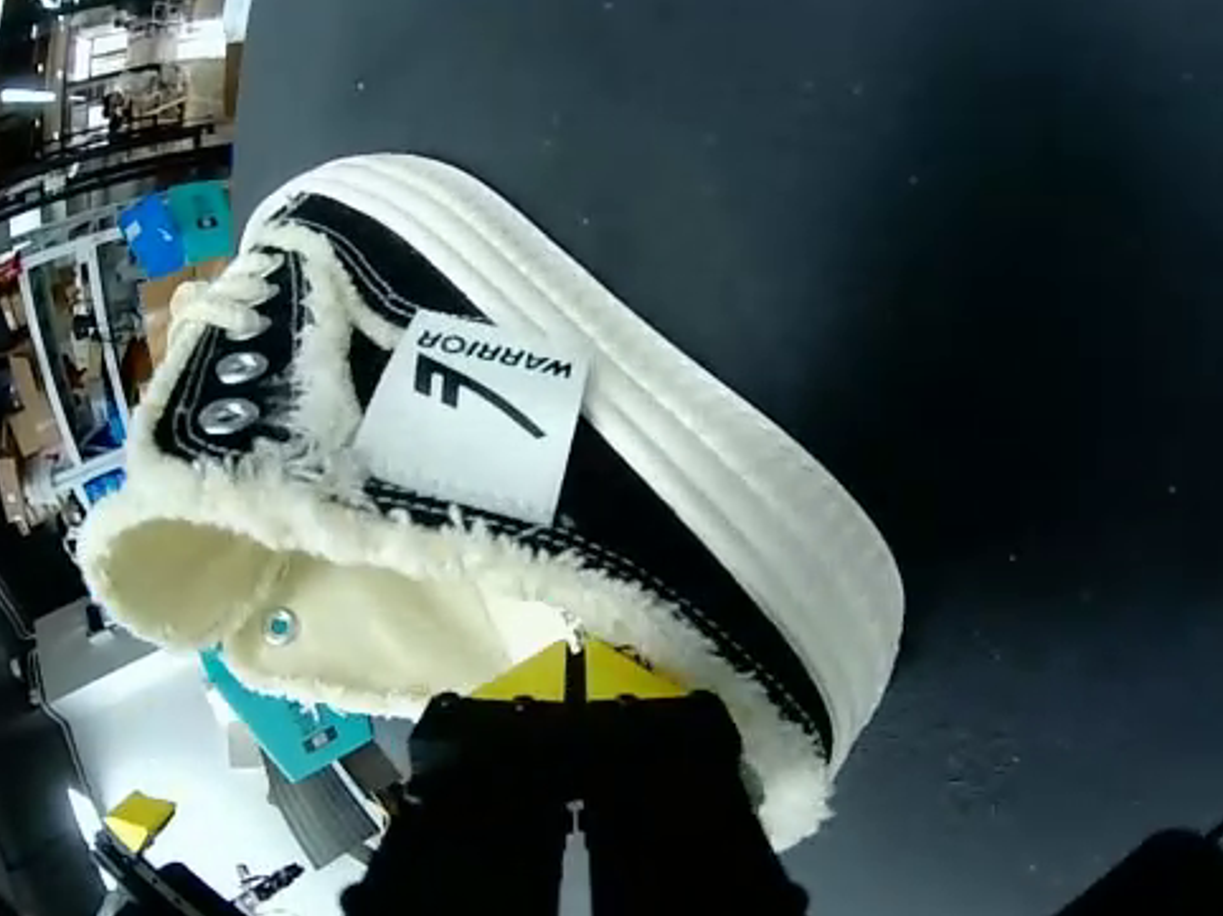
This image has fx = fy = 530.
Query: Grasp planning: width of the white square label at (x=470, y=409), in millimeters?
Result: about 34 millimeters
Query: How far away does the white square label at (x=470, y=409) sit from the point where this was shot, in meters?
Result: about 0.088 meters
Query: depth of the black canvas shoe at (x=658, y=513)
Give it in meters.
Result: about 0.084 meters
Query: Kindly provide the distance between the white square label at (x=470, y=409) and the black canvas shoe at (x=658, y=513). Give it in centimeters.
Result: about 3.5 centimeters
